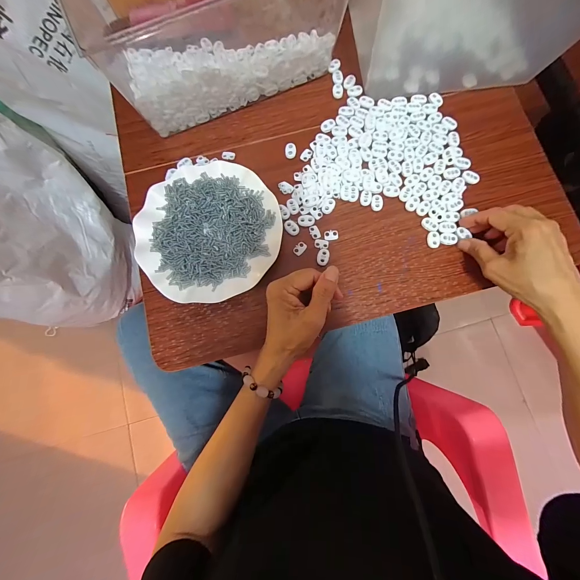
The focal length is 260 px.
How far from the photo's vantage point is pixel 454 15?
0.390m

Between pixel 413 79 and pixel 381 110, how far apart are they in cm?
7.2

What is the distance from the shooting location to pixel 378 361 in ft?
1.373

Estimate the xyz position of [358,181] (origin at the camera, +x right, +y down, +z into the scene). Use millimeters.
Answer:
(94, -148, 356)

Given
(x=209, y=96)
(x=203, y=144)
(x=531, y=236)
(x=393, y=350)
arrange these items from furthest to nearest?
(x=393, y=350), (x=203, y=144), (x=209, y=96), (x=531, y=236)

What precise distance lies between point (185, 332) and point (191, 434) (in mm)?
180

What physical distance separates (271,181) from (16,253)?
0.490 meters

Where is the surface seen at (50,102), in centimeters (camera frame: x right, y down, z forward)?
(-44.1, -34.6, 48.1)

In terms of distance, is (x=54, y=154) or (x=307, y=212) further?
(x=54, y=154)

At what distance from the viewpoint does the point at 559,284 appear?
25.6cm

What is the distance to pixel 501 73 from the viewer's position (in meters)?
0.385

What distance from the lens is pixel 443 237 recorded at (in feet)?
1.122

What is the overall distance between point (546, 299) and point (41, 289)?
0.771 metres

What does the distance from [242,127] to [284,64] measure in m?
0.096

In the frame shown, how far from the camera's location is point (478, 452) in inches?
12.96

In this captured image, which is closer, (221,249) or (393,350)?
(221,249)

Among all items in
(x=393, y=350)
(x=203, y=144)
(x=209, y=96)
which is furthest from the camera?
(x=393, y=350)

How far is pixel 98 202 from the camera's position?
63.9 cm

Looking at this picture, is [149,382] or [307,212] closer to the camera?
[307,212]

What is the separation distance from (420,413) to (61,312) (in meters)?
0.756

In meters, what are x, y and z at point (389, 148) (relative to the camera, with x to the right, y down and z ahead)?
(0.140, -0.199, 0.368)

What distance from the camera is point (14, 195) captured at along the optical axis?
1.699ft

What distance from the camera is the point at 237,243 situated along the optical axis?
1.111ft
